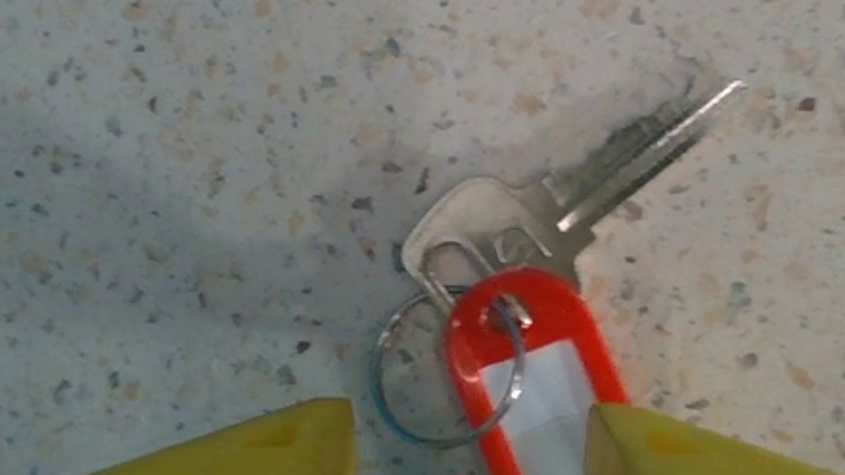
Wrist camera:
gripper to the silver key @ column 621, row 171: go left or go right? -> right
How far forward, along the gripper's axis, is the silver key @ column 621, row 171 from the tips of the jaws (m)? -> 0.026 m
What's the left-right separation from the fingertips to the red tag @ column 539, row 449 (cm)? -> right: 1.0 cm
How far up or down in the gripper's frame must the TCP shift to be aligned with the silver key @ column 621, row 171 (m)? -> up: 0.025 m
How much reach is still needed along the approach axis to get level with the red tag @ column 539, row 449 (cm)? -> 1.0 cm
